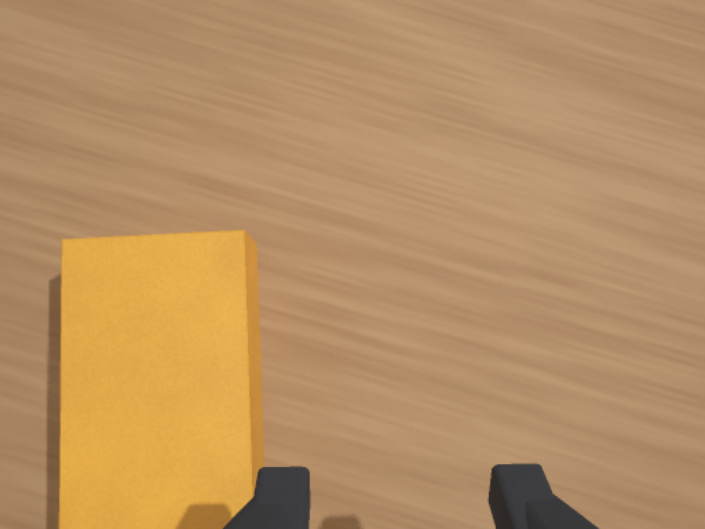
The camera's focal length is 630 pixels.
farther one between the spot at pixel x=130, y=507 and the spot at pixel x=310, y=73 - the spot at pixel x=310, y=73
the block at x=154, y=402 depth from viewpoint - 14.9 cm
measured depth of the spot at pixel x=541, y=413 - 17.2 cm
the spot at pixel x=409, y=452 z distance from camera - 17.0 cm
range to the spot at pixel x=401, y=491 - 16.9 cm
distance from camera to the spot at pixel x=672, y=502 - 16.9 cm
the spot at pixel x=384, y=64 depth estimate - 18.4 cm
